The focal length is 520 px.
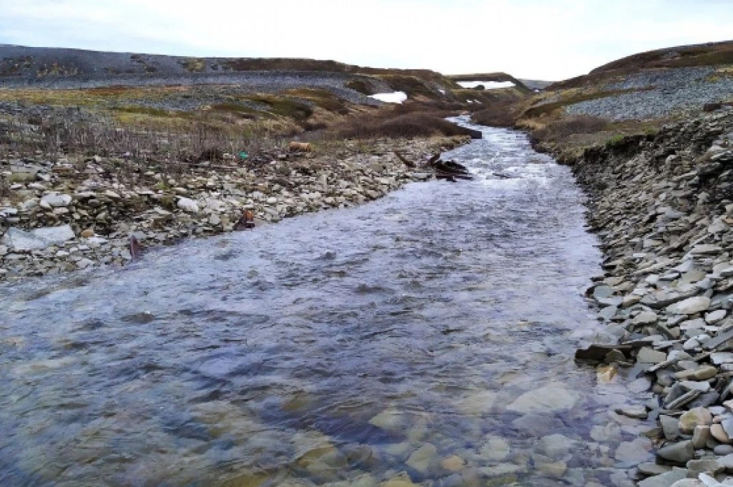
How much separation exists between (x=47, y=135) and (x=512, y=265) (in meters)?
13.9

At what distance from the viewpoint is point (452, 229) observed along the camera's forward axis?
42.7ft

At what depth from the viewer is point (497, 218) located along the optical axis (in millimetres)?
14224

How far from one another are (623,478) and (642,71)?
6676 cm

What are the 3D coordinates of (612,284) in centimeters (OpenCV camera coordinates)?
(383, 63, 816)

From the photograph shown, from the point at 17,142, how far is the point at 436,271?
12578mm

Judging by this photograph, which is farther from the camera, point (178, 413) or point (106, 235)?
point (106, 235)

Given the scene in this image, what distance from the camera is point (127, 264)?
9928 millimetres

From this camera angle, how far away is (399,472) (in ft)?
13.7

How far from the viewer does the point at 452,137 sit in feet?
120

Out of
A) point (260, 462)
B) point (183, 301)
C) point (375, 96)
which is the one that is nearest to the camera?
point (260, 462)

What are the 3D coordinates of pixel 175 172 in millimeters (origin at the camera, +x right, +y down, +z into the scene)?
(-5431, -2029, 14934)

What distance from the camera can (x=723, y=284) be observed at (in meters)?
6.25

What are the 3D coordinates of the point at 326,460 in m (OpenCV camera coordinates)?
(-0.33, 1.79, 4.36)

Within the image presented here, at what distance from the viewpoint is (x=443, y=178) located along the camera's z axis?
70.7 ft

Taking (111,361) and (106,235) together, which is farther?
(106,235)

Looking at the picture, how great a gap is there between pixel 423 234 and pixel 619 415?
7.98 m

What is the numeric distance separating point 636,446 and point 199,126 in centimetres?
2365

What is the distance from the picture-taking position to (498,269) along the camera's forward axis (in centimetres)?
963

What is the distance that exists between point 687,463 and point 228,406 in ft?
13.0

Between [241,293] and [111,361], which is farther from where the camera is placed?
[241,293]

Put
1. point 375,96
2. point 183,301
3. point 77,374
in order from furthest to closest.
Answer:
1. point 375,96
2. point 183,301
3. point 77,374

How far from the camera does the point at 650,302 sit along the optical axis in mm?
6782
